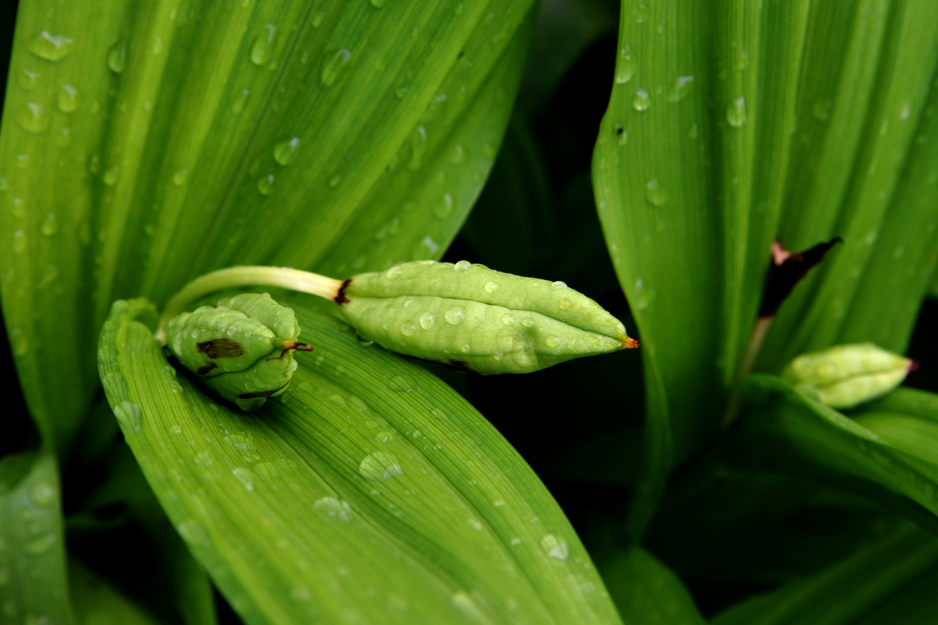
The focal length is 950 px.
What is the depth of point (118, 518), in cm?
12.5
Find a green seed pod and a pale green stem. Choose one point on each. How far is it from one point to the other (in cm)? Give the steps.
Green seed pod: pixel (476, 317), depth ~ 9.8 cm
Pale green stem: pixel (246, 280), depth ~ 11.0 cm
Offset across the image ~ 2.7 cm
Depth offset = 11.0 - 9.8 = 1.2 cm
Distance = sqrt(offset across the image**2 + depth offset**2) = sqrt(2.7**2 + 1.2**2) = 3.0 cm
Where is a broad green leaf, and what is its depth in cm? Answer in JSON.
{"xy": [348, 488], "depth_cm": 9.5}
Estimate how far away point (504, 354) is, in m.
0.098
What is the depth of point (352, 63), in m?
0.117
